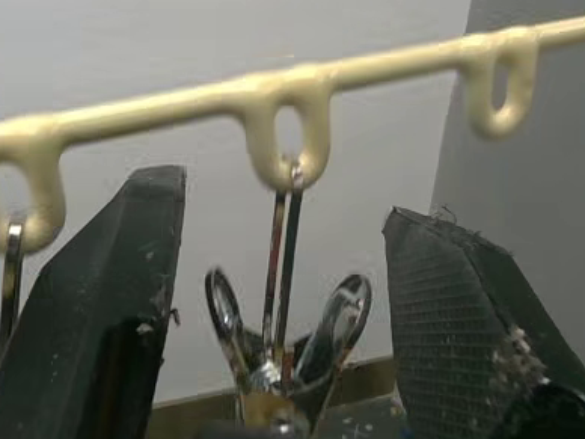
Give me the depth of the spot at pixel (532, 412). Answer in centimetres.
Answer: 6.7 centimetres
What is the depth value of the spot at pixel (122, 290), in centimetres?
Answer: 6.8 centimetres
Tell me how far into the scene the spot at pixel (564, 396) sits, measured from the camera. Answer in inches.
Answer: 2.6 inches
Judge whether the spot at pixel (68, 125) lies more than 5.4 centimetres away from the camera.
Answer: yes
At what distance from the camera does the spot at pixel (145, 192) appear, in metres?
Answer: 0.087 metres
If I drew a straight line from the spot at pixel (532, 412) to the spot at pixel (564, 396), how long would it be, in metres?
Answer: 0.004 metres
